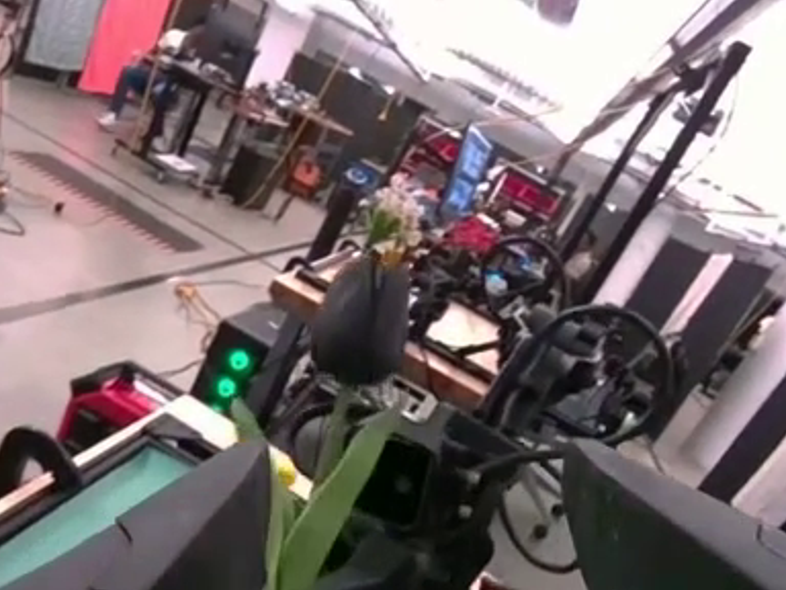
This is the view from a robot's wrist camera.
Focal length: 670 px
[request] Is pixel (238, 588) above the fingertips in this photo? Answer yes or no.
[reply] no
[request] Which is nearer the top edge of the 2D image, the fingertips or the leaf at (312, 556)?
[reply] the fingertips
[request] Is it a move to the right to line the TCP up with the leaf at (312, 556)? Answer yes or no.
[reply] no
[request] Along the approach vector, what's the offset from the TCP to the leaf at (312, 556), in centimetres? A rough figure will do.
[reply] about 13 cm
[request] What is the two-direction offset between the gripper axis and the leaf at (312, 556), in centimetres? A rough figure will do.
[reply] 3 cm left, then 11 cm down
